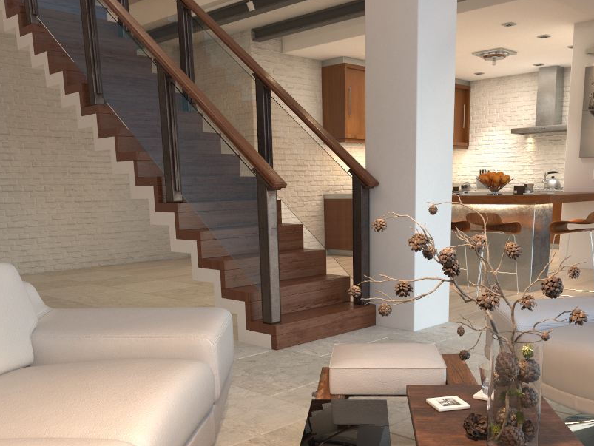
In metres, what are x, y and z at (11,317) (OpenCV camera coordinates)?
(-1.03, 0.34, 2.37)

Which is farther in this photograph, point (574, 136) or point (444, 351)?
point (574, 136)

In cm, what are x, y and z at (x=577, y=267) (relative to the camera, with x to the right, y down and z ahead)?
(56, 9, 128)

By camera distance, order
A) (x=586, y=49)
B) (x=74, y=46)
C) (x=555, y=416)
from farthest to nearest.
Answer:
(x=586, y=49) > (x=74, y=46) > (x=555, y=416)

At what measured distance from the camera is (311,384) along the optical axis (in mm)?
3302

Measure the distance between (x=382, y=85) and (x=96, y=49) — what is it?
2340 millimetres

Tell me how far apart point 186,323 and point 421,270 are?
241 cm

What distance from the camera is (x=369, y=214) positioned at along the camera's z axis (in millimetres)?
4744

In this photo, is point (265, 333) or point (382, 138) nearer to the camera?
point (265, 333)

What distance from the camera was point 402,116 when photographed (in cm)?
452

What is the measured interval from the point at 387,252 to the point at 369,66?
1278mm

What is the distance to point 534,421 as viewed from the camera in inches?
54.8

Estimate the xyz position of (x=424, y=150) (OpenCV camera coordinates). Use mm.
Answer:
(864, -482, 4497)

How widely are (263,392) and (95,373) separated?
4.23ft

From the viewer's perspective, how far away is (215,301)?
14.7 feet

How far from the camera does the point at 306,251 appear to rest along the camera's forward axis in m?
4.94

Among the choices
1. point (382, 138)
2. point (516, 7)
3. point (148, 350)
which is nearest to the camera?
point (148, 350)

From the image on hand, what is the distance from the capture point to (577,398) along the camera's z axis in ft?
7.39

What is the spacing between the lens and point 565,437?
1.51 m

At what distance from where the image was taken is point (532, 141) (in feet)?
36.4

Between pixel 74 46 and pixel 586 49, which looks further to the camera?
pixel 586 49

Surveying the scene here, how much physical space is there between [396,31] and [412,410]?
130 inches

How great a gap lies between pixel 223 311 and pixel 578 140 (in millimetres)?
6440
